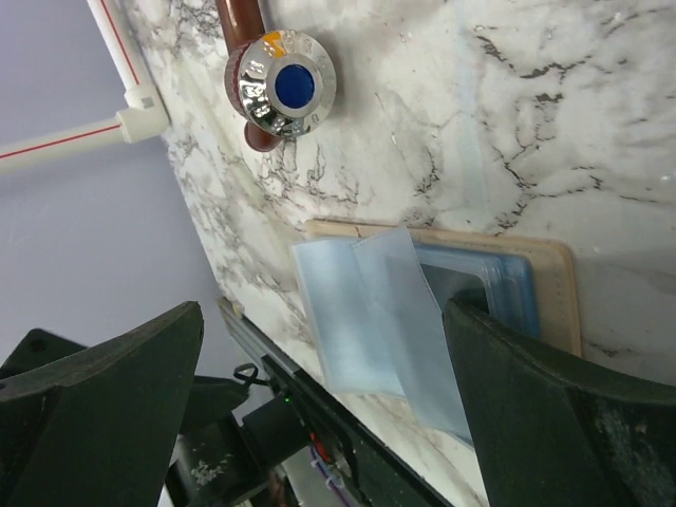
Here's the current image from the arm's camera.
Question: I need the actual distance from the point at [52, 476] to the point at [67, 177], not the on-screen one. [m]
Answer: ~0.586 metres

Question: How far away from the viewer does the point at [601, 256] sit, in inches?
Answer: ~4.2 inches

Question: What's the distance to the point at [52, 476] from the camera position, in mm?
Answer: ~70 millimetres

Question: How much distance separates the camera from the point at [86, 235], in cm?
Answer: ~56.8 centimetres

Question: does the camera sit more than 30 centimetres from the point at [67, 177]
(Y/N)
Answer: Y

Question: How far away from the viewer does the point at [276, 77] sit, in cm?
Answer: ~14.9 centimetres

